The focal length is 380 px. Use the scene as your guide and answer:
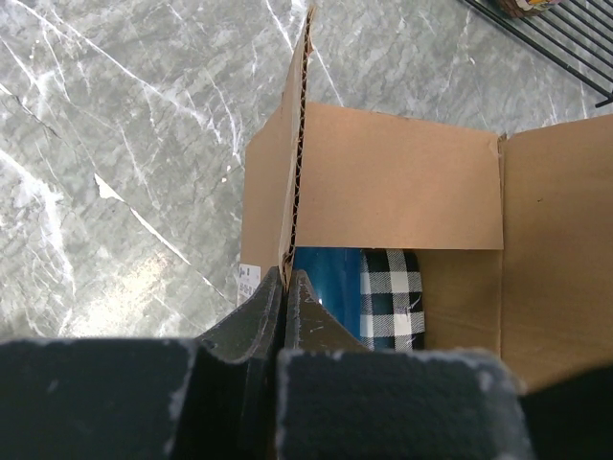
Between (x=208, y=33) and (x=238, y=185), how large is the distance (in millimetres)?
132

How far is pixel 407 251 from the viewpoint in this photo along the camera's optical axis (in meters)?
0.320

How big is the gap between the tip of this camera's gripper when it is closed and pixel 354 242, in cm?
6.1

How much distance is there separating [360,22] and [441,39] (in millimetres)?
87

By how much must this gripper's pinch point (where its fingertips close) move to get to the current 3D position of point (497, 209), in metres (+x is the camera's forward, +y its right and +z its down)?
(0.091, 0.130, -0.032)

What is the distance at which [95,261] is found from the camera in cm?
28.7

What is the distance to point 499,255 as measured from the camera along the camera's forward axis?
0.844ft

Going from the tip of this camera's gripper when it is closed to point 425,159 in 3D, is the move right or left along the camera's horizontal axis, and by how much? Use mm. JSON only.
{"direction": "right", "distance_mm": 75}

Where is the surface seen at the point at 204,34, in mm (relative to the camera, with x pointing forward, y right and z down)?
(314, -85, -167)

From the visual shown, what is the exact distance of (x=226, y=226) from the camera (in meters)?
0.313

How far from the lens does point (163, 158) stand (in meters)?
0.302

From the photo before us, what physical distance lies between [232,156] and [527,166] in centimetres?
21.8

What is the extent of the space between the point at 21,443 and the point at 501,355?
285 mm

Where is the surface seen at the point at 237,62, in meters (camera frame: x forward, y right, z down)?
(0.320, -0.059, -0.146)

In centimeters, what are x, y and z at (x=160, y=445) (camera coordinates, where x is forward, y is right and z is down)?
(3.1, -1.2, 1.8)

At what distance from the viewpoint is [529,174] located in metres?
0.227

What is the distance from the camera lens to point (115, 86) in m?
0.295

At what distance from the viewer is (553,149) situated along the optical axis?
0.214 metres

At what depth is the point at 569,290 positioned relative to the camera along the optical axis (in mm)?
211

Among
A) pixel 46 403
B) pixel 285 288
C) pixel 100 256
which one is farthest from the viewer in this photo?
pixel 100 256

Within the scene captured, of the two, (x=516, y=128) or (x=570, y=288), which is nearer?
(x=570, y=288)

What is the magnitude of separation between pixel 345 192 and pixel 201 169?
156mm

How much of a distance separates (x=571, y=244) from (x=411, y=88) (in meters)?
0.216

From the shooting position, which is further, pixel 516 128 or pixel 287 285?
pixel 516 128

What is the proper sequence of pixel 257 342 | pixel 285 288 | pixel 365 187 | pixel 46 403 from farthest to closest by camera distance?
pixel 365 187 → pixel 285 288 → pixel 257 342 → pixel 46 403

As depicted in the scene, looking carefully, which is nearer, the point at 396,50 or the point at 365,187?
the point at 365,187

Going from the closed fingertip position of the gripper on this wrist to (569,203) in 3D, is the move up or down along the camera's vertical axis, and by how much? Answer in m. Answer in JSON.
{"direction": "up", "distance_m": 0.034}
